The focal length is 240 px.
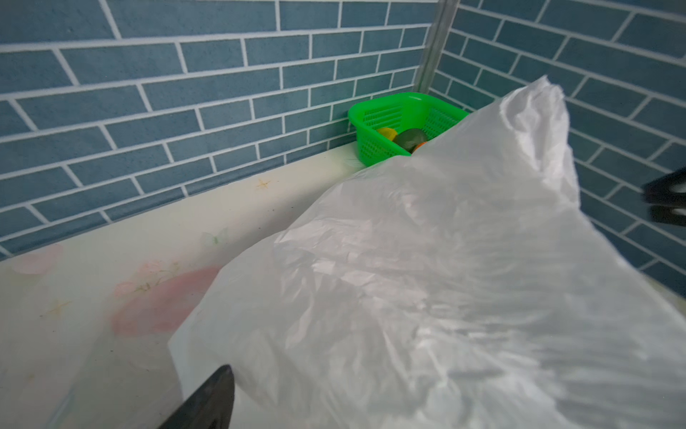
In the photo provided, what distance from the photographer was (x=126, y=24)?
28.9 cm

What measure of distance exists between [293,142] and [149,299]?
39.1 cm

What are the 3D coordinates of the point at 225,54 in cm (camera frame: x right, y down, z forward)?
(-16.7, -25.7, 36.9)

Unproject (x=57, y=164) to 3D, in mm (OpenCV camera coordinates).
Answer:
(-372, -88, 323)

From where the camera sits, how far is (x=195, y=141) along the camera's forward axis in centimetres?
41.7

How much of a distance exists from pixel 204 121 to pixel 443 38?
59.9 centimetres

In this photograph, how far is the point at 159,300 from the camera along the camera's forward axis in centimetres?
31.9

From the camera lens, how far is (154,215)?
0.406 m

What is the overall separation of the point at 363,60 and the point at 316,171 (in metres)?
0.263

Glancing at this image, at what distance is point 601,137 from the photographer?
1.479ft

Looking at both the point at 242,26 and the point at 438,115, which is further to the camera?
the point at 438,115

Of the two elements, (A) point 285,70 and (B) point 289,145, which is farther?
(B) point 289,145

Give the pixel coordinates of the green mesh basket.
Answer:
[389,100]

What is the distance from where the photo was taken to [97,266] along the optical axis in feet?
1.116

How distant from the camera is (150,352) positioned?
0.279 m

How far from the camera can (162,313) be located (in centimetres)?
30.8

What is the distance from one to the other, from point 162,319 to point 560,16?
806mm

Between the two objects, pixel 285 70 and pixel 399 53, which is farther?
pixel 399 53
